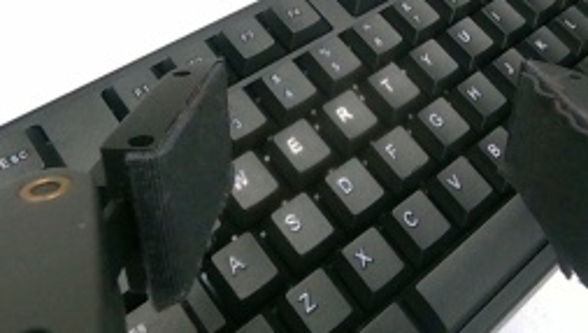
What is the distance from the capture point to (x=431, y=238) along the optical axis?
0.14m

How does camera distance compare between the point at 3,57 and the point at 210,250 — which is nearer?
the point at 210,250

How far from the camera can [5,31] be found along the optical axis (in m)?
0.18

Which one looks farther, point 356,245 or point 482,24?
point 482,24

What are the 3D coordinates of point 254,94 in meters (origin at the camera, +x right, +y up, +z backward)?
(-0.012, 0.023, -0.161)

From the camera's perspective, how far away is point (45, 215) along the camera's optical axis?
72mm

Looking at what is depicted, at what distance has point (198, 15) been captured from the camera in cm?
19.0

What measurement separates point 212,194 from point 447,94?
100mm

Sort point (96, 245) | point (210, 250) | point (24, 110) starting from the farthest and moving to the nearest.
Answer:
point (24, 110) → point (210, 250) → point (96, 245)

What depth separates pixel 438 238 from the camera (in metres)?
0.14

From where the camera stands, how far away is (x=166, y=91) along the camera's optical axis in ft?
0.31

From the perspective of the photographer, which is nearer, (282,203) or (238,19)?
(282,203)

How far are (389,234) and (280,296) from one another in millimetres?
36

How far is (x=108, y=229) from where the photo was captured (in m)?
0.08

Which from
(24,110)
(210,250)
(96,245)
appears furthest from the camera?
(24,110)

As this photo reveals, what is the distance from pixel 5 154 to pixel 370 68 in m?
0.11

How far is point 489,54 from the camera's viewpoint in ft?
0.58

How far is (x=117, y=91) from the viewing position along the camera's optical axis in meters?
0.15

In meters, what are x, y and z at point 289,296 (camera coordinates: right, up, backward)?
(-0.001, -0.033, -0.132)

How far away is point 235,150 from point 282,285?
0.04 metres

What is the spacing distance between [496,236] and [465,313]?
2.5cm

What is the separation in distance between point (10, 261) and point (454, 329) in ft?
0.35

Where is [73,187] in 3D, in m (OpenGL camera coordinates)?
(-0.032, -0.003, -0.077)
